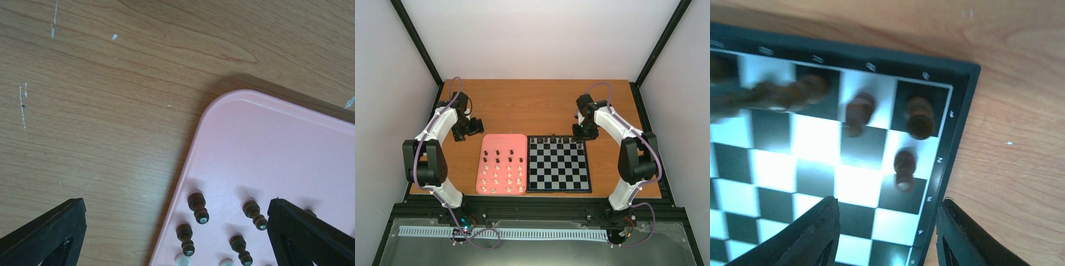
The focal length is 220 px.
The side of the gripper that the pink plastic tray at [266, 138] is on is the right.
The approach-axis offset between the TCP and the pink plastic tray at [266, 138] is 9.9 cm.
